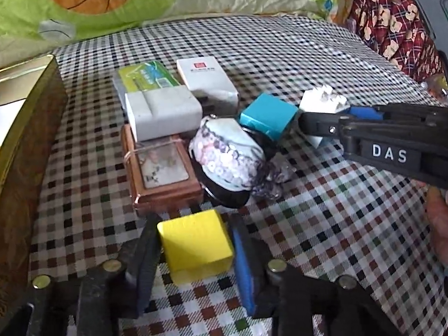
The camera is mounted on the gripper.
Prompt: How far are the gold tin tray @ <1, 230> and the yellow block @ <196, 241> from each other? Use cm. Reply in plain English.
Response: About 10.6 centimeters apart.

Prompt: What's the camera depth reading for the gold tin tray @ <1, 230>? Use cm. Reply in plain English.
Response: Around 9.4 centimeters.

Prompt: What's the grasp width for the yellow block @ <196, 241>? Use cm. Reply in plain English.
Response: About 2.8 centimeters, judging by the image.

